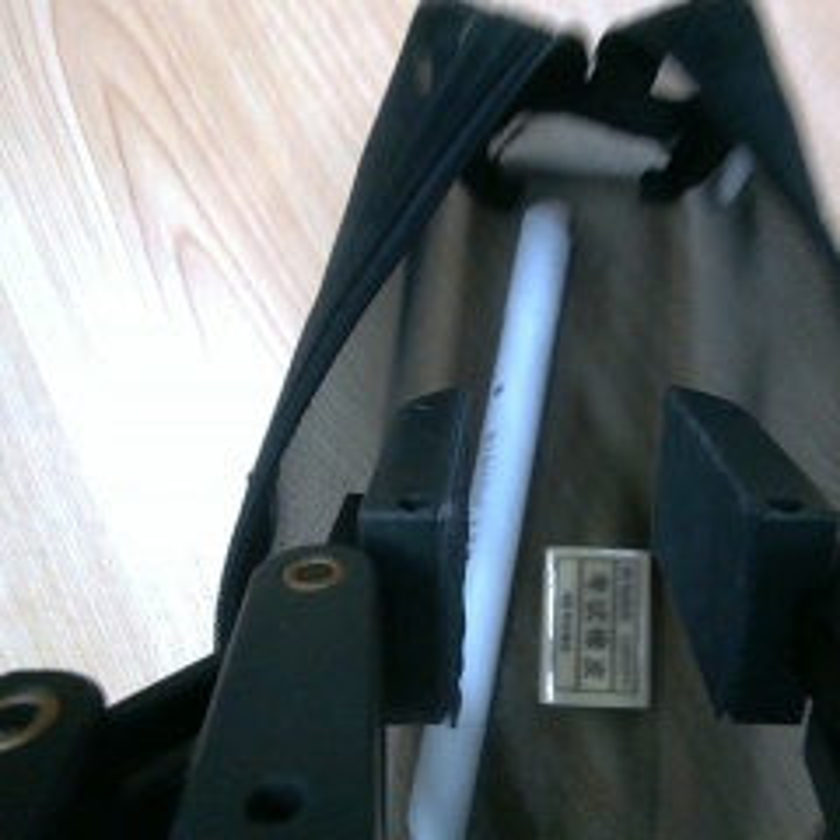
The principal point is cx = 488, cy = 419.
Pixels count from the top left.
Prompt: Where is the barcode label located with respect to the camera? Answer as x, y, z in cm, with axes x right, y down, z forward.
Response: 2.4, 4.4, 16.8

